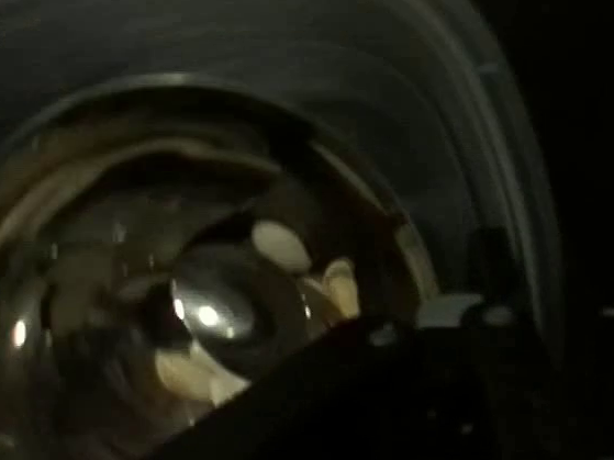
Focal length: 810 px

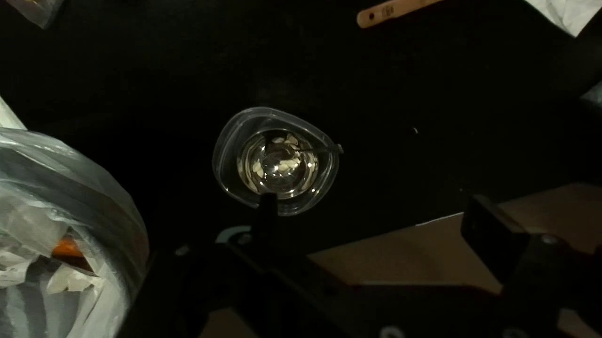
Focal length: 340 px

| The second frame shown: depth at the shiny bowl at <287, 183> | 55.5 cm |
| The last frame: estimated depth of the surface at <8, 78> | 52.2 cm |
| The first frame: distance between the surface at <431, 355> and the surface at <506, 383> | 2.1 cm |
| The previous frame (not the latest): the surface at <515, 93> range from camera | 23.3 cm |
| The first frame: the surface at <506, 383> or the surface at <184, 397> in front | the surface at <506, 383> |
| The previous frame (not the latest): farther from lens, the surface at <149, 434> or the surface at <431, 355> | the surface at <149, 434> |
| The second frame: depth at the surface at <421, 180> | 60.1 cm |
